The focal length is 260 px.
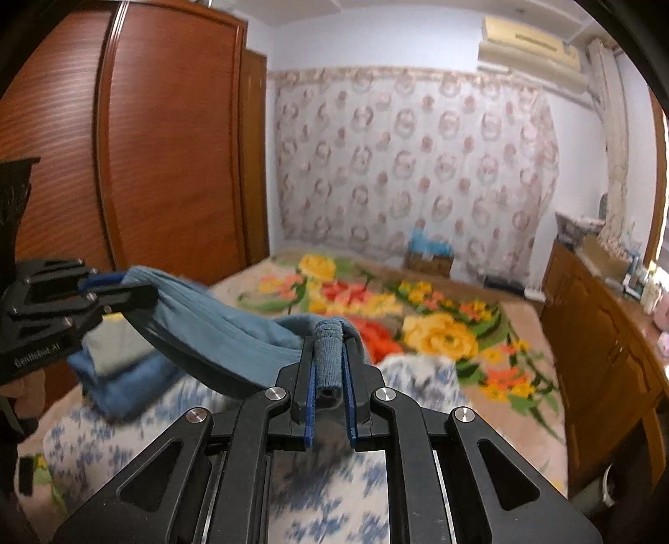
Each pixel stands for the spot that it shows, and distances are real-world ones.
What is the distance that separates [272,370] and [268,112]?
2379 mm

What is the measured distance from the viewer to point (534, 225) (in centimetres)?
142.3

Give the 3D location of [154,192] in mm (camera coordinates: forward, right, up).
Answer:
(786, -665, 327)

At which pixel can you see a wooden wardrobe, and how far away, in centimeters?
(167,138), 76.3 centimeters

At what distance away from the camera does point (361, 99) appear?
160.7 cm

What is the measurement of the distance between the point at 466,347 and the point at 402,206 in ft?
4.257

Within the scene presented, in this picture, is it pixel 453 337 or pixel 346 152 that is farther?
pixel 346 152

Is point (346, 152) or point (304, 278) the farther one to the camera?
point (346, 152)

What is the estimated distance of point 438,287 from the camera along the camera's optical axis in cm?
122.4

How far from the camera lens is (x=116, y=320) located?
1.123ft

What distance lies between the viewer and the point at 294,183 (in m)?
2.133

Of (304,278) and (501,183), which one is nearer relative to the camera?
(304,278)

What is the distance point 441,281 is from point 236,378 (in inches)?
51.85

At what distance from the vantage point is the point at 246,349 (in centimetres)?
14.0

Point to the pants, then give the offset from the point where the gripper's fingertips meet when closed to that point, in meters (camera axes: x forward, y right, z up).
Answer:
(234,331), offset (0.017, -0.057, 0.004)

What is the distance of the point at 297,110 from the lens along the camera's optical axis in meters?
1.818

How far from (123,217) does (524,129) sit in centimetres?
233.0

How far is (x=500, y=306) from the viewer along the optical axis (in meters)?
1.061

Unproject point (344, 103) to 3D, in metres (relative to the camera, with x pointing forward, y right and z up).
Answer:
(1.665, 0.129, 1.351)
